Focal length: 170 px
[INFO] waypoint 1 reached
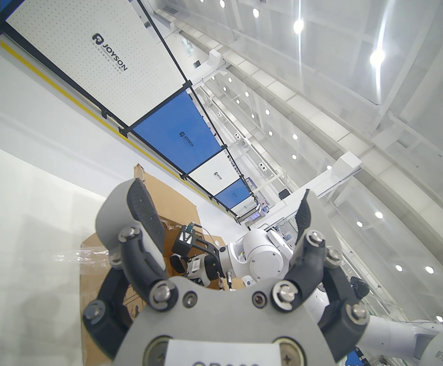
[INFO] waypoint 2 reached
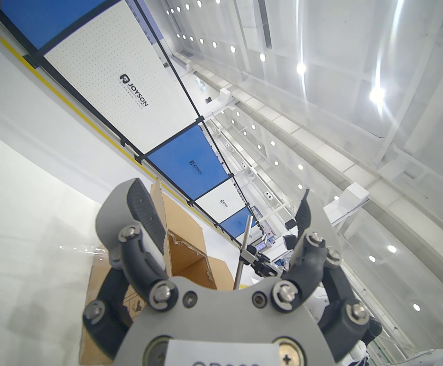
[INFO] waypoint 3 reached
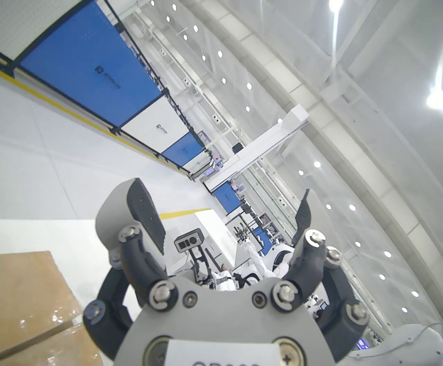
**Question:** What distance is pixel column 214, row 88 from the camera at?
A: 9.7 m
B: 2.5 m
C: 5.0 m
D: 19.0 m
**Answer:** A

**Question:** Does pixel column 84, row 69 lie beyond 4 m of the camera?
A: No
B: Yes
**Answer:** A

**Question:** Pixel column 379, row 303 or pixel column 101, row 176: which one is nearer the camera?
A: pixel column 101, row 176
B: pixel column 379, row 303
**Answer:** A

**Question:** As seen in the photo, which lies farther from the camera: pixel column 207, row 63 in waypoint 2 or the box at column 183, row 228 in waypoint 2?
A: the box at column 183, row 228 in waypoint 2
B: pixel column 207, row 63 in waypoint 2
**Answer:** B

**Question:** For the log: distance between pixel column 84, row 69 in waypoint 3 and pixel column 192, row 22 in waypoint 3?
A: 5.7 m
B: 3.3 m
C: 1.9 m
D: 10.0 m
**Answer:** D

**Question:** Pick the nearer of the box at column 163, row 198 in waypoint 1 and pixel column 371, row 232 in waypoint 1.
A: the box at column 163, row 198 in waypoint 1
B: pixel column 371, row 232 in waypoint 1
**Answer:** A

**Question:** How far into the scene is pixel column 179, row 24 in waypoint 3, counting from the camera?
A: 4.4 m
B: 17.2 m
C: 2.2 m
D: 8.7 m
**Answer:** D

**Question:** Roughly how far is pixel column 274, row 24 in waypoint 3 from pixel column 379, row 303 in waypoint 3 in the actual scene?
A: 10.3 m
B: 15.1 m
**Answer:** B

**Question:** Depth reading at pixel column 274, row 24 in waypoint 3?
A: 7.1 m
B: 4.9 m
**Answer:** A

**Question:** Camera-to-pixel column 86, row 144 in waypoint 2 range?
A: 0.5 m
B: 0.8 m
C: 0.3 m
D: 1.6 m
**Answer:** D

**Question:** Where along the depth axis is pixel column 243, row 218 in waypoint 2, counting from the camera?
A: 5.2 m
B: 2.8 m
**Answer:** A

